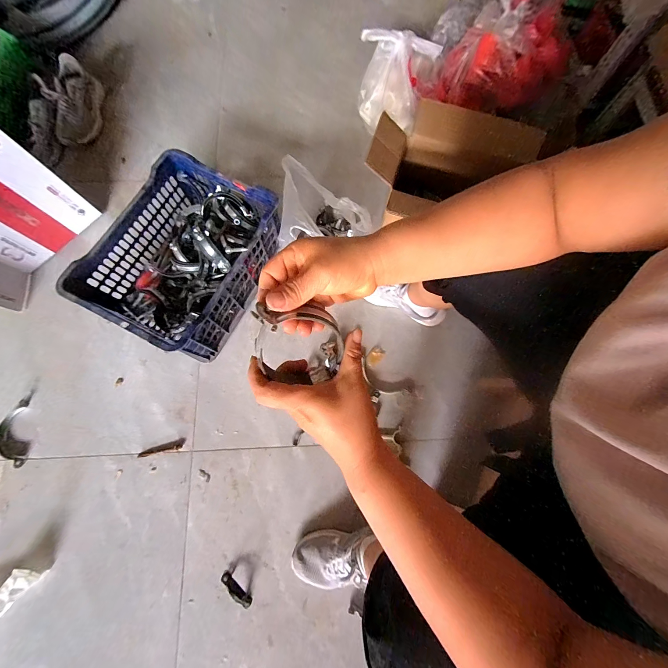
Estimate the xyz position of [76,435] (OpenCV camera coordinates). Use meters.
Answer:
(-0.650, 0.255, 0.729)

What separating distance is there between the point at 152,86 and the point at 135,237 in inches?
29.92

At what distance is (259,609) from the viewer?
615 mm

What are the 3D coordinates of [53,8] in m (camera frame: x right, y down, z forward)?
(-0.969, -1.123, 0.999)

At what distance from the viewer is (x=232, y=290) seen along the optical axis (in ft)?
2.342

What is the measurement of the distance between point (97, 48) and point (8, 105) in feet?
1.577

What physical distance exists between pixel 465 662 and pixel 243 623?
62.8 cm

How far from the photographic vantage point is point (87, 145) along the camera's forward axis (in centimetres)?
94.4

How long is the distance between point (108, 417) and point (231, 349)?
1.133 ft

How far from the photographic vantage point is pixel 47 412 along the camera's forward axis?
29.49 inches

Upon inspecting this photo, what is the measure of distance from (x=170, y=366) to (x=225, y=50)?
1.199m

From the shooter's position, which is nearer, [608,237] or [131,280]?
[608,237]

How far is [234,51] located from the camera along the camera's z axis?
1.074 metres

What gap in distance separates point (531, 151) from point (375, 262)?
74.5 cm

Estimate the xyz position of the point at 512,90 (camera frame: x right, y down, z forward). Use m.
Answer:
(0.513, -0.698, 0.830)

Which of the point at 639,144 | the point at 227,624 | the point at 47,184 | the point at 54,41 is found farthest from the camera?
the point at 54,41

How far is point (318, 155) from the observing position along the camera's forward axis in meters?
0.956

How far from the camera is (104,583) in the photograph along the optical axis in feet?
2.124

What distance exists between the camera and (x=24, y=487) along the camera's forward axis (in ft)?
2.300

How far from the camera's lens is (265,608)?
2.018ft

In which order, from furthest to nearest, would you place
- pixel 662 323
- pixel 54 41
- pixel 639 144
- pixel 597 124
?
pixel 54 41 > pixel 597 124 > pixel 639 144 > pixel 662 323

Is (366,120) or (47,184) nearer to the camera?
(47,184)

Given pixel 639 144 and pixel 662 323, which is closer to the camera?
pixel 662 323
